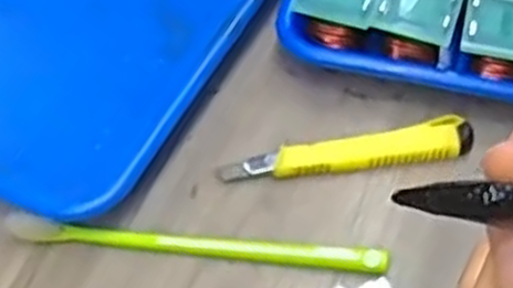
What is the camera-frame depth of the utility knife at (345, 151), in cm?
45.2
